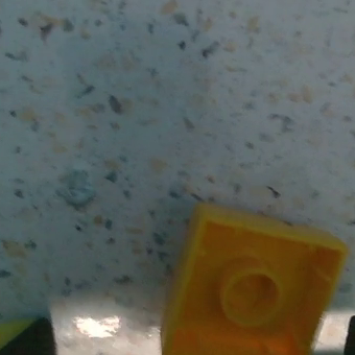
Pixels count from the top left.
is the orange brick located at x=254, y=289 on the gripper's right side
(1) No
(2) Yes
2
